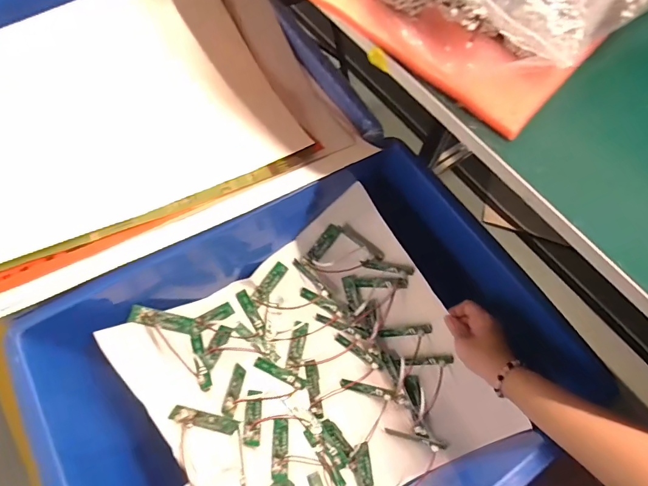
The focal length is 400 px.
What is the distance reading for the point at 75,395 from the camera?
444 millimetres

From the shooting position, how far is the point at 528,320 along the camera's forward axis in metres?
0.509

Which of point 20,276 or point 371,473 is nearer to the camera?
point 20,276

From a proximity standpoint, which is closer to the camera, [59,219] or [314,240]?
[59,219]

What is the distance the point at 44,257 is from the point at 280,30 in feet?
1.608

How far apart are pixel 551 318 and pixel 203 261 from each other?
1.574 feet

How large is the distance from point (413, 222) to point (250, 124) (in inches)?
11.08

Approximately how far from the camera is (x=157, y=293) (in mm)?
556

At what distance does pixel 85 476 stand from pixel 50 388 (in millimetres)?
97

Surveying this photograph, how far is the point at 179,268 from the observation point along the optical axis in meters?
0.583

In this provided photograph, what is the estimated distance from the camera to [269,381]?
1.871 ft

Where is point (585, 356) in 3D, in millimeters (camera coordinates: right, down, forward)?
(301, 131, 459)

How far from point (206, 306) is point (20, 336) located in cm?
23.0

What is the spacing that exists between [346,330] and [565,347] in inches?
11.02

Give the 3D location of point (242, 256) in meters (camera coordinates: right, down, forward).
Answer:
(-0.133, 0.021, 0.645)

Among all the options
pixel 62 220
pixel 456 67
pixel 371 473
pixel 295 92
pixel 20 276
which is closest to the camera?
pixel 456 67

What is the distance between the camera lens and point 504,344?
44.5cm

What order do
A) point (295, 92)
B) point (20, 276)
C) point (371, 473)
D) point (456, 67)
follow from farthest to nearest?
point (295, 92), point (371, 473), point (20, 276), point (456, 67)

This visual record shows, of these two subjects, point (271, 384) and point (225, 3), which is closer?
point (271, 384)

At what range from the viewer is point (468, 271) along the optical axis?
55.4 centimetres

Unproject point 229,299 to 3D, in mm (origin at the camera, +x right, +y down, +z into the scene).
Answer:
(-146, 88, 613)

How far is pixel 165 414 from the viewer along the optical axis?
1.421ft

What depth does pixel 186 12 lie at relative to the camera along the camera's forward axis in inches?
25.37
